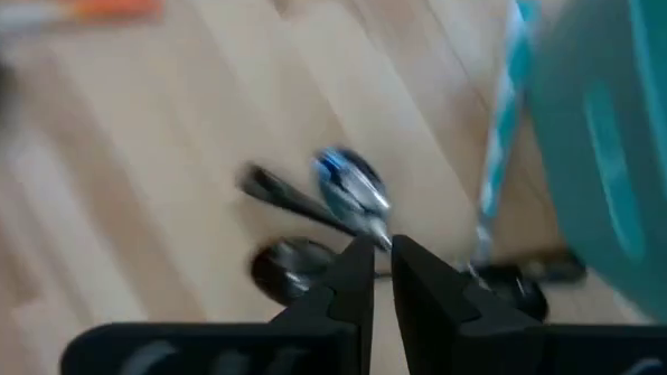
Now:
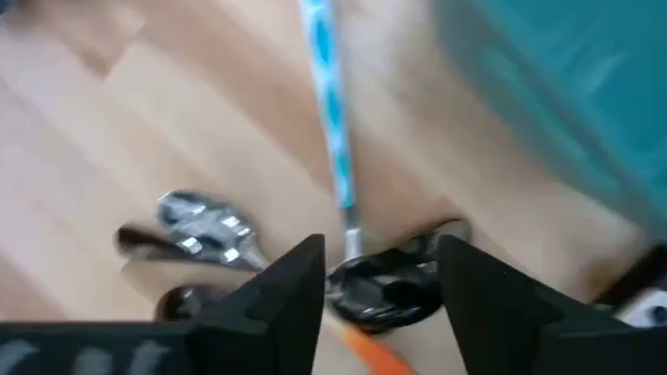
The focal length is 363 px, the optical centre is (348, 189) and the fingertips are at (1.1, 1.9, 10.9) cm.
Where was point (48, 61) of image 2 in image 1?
out of view
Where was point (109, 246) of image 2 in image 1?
[228, 176]
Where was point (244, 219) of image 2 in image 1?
[386, 196]
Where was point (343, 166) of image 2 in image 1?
[496, 177]
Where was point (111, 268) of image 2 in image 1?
[223, 197]
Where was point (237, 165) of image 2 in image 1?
[389, 146]
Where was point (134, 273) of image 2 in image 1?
[243, 208]
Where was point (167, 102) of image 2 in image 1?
[340, 64]
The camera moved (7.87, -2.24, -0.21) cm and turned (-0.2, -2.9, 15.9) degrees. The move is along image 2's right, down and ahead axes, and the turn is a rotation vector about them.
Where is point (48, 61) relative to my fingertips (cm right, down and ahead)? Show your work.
In image 1: out of view, so can't triangulate
Estimated depth: about 21.3 cm
Right of the camera: about -17.9 cm
Down from the camera: about -7.7 cm
From the fingertips = (right, down, depth) - fingertips = (-17.9, -7.7, 21.3) - (1.1, 1.9, 10.9) = (-19.0, -9.6, 10.4) cm
Between the fingers? no
